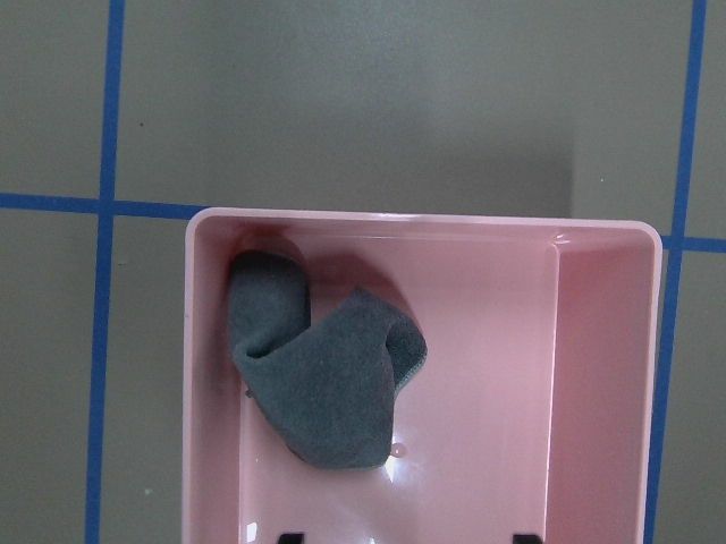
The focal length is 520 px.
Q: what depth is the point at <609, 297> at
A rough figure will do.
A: approx. 31 centimetres
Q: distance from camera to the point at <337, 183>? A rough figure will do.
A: approx. 37 centimetres
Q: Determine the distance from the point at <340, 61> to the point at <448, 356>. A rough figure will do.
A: approx. 22 centimetres
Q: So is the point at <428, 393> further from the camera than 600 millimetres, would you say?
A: no
